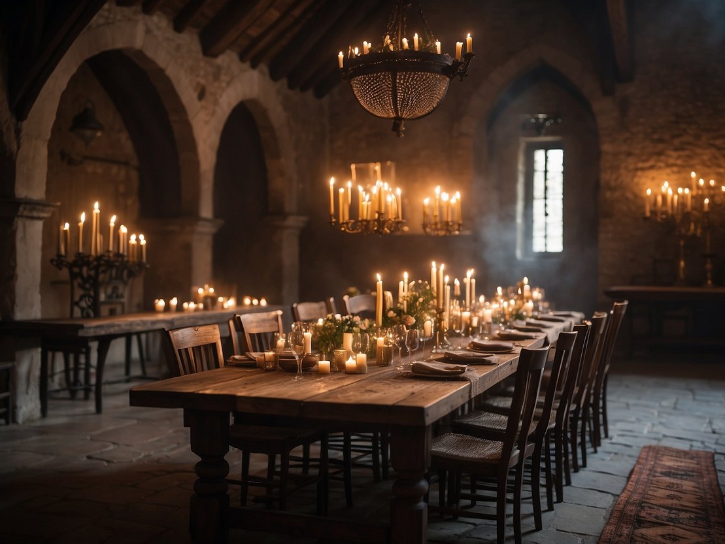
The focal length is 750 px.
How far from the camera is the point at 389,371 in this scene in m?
3.44

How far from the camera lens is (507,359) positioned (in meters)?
3.77

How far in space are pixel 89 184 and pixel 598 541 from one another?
6.85 meters

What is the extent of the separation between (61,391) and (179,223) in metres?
2.29

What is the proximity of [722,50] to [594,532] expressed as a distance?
7.87m

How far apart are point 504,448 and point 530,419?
0.21 metres

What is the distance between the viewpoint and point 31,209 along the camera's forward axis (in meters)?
5.82

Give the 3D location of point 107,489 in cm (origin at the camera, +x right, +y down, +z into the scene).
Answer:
(-135, 115, 399)

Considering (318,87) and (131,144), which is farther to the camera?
(318,87)

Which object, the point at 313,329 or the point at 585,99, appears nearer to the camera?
the point at 313,329

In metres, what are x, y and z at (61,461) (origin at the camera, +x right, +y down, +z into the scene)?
(-1.82, 1.14, 4.56)

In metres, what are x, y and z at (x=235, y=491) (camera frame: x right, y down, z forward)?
(-0.68, 1.18, 4.05)

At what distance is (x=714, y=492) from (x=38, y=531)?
338 cm

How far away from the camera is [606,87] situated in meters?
9.58

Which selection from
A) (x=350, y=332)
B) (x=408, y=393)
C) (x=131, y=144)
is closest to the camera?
(x=408, y=393)

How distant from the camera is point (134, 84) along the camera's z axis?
27.0ft

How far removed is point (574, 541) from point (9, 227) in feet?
15.3

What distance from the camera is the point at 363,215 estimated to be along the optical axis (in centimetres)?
536

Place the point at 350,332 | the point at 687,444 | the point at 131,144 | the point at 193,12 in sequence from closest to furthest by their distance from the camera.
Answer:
the point at 350,332 → the point at 687,444 → the point at 193,12 → the point at 131,144

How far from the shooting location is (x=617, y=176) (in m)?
9.70

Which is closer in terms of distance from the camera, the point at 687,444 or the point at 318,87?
the point at 687,444

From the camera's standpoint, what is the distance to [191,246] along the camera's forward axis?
26.8ft

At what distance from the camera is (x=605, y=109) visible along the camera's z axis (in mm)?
9696
